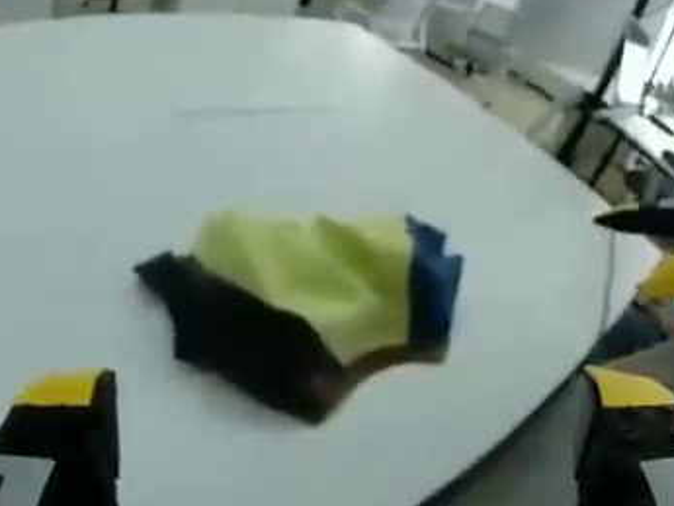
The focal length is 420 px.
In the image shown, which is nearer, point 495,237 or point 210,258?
point 210,258

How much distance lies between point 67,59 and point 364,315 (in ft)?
2.445

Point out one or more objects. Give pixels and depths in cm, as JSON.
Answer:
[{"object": "garment", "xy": [307, 303], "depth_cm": 30.9}]

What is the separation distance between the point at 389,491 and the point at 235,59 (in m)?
0.806

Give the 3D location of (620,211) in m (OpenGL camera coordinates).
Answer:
(0.240, 0.027, -0.292)

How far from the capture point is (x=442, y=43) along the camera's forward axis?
11.271 feet

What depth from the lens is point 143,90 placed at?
594 millimetres

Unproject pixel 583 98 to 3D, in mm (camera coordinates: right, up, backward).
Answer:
(658, 391, -906)

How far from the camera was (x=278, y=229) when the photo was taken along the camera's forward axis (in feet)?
1.110

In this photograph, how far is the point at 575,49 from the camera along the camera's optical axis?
12.986 feet

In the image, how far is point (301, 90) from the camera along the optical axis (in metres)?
0.735

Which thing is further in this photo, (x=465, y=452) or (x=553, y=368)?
(x=553, y=368)

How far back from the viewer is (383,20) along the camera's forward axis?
2.292m

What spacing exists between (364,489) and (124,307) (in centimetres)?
24.2

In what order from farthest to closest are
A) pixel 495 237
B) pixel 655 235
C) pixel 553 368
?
pixel 495 237 → pixel 553 368 → pixel 655 235

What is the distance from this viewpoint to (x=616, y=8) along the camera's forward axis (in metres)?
3.338

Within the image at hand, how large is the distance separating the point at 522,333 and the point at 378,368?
0.183 meters

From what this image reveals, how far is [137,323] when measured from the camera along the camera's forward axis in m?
0.317
